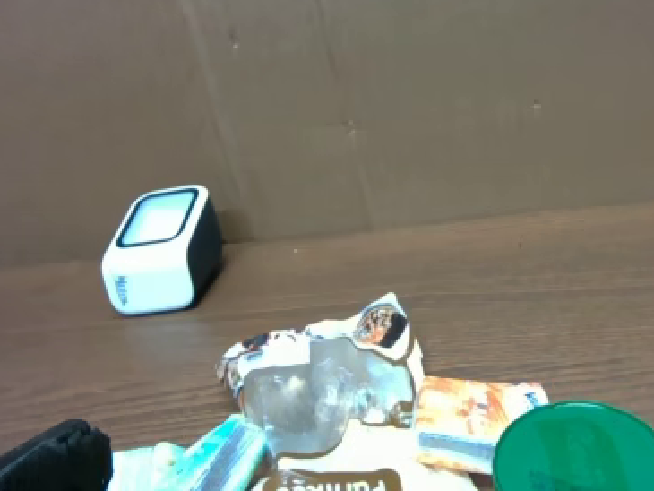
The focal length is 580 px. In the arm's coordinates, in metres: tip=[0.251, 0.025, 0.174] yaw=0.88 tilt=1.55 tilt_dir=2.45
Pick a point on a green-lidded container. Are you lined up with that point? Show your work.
Green-lidded container: pixel (585, 477)
Where the gripper would land if lowered straight down: below the image
Offset right in the image ~ 0.047 m
Offset up in the image ~ 0.080 m
Image right, in the arm's axes = (cos(yaw), sin(yaw)) = (cos(0.88), sin(0.88)) = (0.637, 0.771)
Image up, in the arm's axes = (-sin(yaw), cos(yaw)) = (-0.771, 0.637)
Move = offset right * image right + offset up * image up = 0.047 * (0.637, 0.771) + 0.080 * (-0.771, 0.637) = (-0.032, 0.087) m
New position = tip + move = (0.251, 0.025) + (-0.032, 0.087) = (0.219, 0.112) m
Length of the move = sqrt((-0.032)**2 + 0.087**2) = 0.093 m
Lined up (within 0.02 m)? 0.093 >= 0.02, so no
